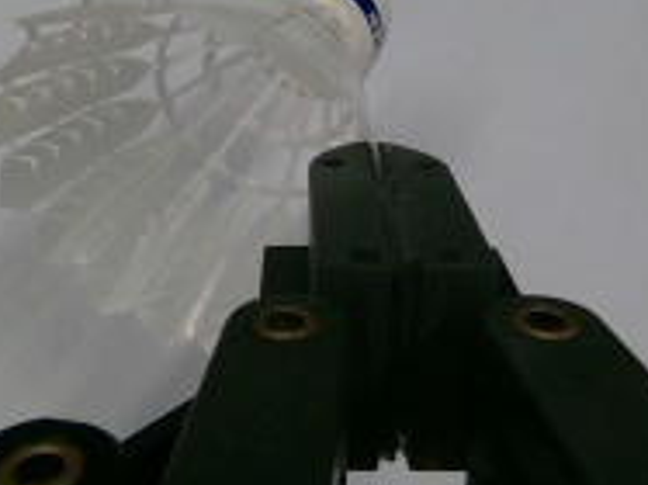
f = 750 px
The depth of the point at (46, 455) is 63 millimeters.
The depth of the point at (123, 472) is 63 millimeters.
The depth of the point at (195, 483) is 56 millimeters.
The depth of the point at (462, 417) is 86 millimeters.
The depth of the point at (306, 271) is 94 millimeters.
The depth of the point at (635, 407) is 64 millimeters.
